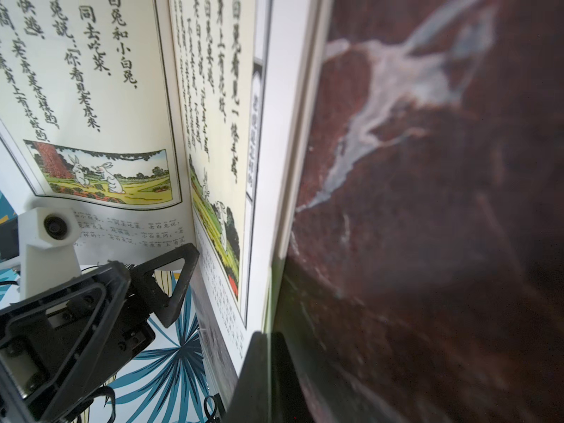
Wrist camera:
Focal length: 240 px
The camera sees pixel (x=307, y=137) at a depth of sixty-two millimetres.
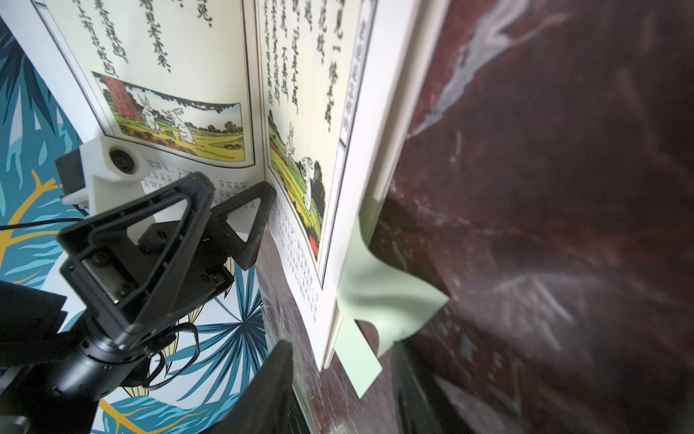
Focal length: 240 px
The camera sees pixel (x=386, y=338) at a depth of one hundred two millimetres.
